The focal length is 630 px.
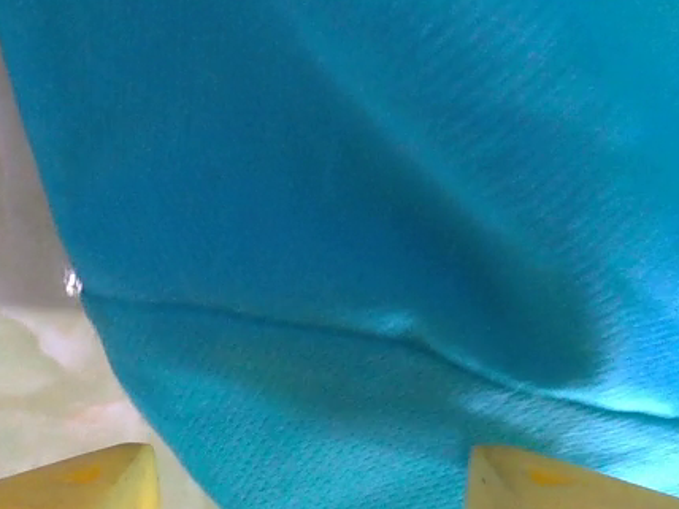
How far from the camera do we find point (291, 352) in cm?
10.8

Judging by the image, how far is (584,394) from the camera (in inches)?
4.34

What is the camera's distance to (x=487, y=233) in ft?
0.338

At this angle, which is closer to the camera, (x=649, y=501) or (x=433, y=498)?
(x=649, y=501)

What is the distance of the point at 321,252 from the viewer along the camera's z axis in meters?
0.106

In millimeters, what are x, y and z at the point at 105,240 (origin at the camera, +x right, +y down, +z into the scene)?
(-40, -2, 103)

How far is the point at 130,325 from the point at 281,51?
2.09 inches

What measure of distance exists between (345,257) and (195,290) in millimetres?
26

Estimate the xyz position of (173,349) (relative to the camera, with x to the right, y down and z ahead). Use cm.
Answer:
(-2.9, 1.6, 10.6)

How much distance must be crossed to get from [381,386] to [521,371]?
2.4cm

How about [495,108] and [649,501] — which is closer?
[649,501]

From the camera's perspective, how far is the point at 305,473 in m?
0.112

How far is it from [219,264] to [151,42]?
3.7 centimetres

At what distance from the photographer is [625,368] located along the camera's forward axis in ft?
0.358

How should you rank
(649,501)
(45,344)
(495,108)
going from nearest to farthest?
(649,501) → (495,108) → (45,344)

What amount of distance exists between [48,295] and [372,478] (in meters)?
0.068

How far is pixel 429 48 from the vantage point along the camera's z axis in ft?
0.306

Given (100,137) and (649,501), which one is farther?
(100,137)

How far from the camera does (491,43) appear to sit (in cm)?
9.3

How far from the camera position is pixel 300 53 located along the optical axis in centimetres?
9.6

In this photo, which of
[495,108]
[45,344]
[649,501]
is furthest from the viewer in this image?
[45,344]

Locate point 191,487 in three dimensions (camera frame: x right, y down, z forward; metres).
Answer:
(-0.033, 0.051, 0.135)
